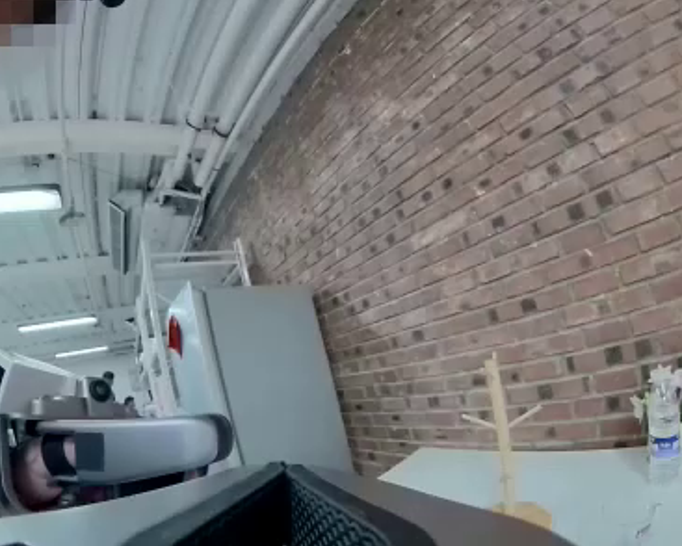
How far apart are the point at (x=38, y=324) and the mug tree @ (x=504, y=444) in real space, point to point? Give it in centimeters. Looks like 479.5 centimeters.
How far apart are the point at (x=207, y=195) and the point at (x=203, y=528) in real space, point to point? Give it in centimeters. Looks like 277.9 centimeters.
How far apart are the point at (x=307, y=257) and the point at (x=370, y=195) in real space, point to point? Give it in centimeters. Looks like 46.0 centimeters.
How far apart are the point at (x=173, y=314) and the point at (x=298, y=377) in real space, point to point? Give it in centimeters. Looks like 58.0 centimeters.
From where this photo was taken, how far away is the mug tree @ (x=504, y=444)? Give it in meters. The mug tree @ (x=504, y=444) sits about 0.423 meters away.
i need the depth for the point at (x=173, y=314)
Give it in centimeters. Somewhere near 100.7 centimeters.
